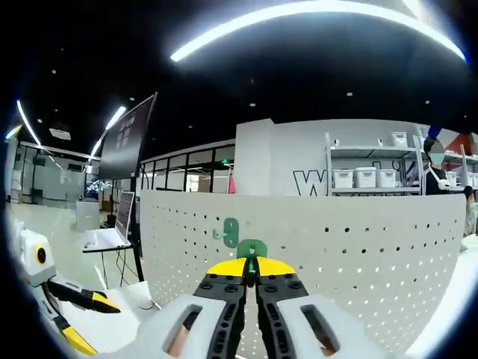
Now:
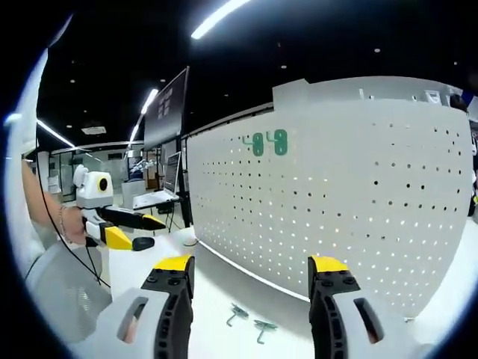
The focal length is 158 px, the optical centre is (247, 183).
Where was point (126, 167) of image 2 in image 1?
[83, 182]
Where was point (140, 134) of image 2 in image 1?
[100, 151]
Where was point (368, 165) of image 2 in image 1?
[368, 272]
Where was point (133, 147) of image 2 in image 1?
[92, 163]
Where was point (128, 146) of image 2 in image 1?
[88, 160]
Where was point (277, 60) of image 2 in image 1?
[247, 97]
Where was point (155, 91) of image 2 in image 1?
[123, 109]
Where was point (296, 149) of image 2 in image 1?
[285, 251]
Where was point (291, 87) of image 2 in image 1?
[256, 126]
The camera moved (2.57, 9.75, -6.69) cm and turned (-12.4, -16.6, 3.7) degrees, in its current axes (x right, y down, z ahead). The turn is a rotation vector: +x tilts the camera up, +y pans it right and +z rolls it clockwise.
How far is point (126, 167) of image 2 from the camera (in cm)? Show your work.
Same point in image 1: (83, 182)
Lens distortion: too large to triangulate
Depth ≈ 426.3 cm
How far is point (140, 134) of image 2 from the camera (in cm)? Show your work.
Same point in image 1: (100, 151)
Lens distortion: too large to triangulate
Depth ≈ 433.6 cm
